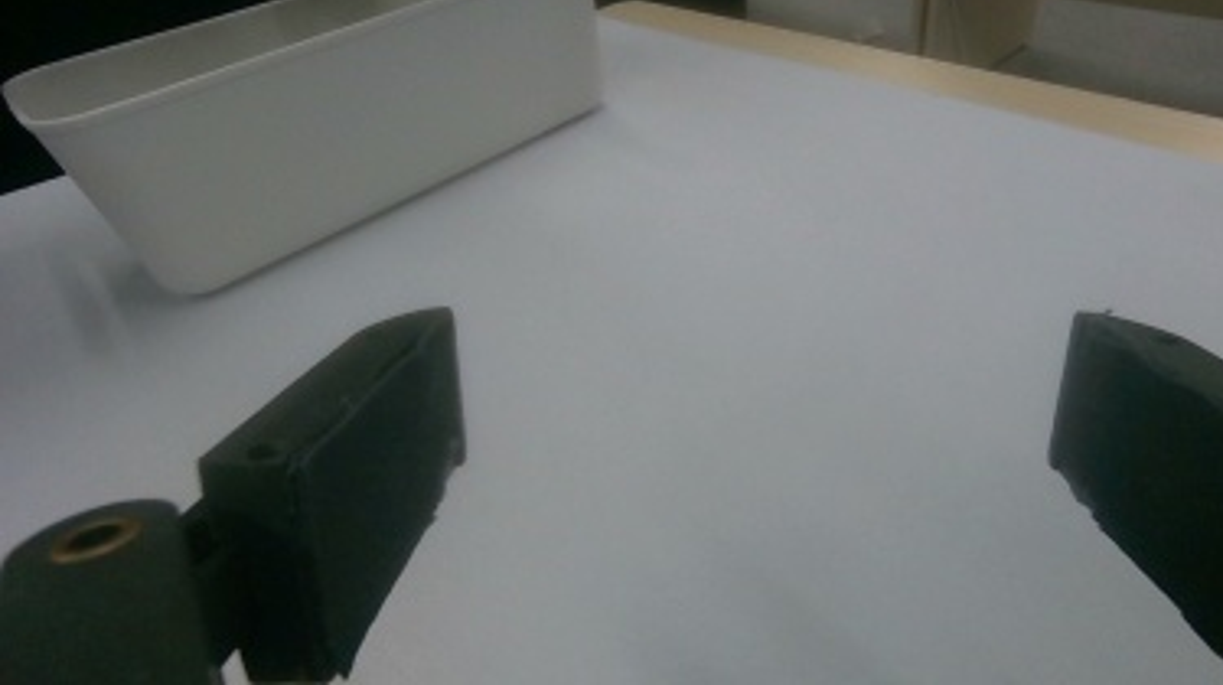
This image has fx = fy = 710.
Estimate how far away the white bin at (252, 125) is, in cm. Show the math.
True size ~ 25.4 cm
Edge pixels: (83, 190), (594, 44)
Size in pixels = sqrt((594 - 83)**2 + (190 - 44)**2) = 531 px
Distance from the camera = focal length * true size / size in pixels = 710 * 25.4 / 531 = 34.0 cm
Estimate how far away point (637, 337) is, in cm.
28.2
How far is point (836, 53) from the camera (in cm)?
53.4
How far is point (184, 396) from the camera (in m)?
0.281
